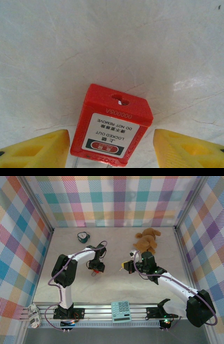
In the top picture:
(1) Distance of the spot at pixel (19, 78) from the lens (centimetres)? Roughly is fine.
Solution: Somewhere near 9 centimetres.
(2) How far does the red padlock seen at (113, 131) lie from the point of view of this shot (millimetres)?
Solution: The camera is 77 millimetres from the red padlock seen at (113, 131).
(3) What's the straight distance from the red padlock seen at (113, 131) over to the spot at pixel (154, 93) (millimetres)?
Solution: My estimate is 35 millimetres.
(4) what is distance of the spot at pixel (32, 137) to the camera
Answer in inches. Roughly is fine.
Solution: I'd estimate 4 inches.
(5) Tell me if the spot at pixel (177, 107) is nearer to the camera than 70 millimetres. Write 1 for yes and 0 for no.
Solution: 0
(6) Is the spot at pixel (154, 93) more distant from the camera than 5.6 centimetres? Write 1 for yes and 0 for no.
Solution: 1
